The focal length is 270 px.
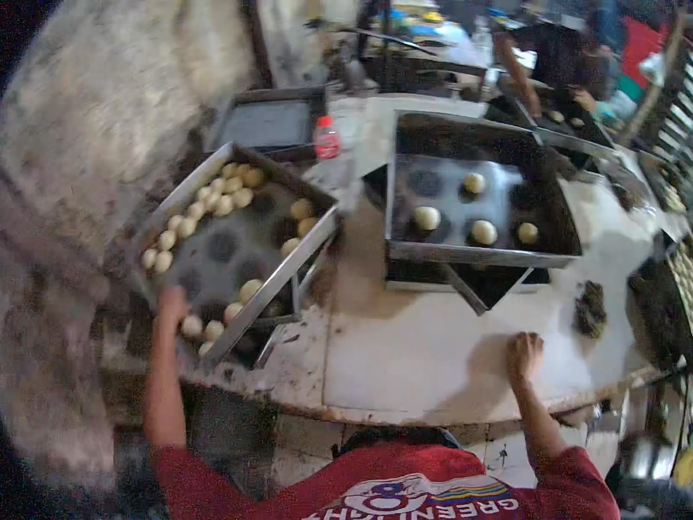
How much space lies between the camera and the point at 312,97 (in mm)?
868

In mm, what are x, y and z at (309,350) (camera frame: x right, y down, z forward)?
(-85, 202, 571)

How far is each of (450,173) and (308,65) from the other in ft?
5.886

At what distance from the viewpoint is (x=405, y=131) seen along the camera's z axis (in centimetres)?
58.5

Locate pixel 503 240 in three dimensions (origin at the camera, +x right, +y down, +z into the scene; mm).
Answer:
(316, -41, 472)

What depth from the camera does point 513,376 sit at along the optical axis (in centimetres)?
44.4

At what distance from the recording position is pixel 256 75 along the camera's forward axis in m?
1.025

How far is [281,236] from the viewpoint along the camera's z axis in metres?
0.544

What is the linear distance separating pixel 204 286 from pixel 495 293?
1.952 ft

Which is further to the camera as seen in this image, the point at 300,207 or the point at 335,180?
the point at 335,180

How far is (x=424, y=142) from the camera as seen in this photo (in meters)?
0.584

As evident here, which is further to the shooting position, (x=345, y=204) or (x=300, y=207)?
(x=345, y=204)

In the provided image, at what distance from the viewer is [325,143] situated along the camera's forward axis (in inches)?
25.57

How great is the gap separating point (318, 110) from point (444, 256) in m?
0.689

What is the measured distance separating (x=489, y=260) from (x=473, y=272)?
40mm

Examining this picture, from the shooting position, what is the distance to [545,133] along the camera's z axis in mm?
577

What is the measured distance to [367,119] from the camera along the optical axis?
861 millimetres

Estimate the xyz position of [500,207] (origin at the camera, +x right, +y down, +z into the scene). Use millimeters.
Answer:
(338, -119, 514)

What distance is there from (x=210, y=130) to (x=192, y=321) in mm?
739

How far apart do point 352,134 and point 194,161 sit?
0.582 metres
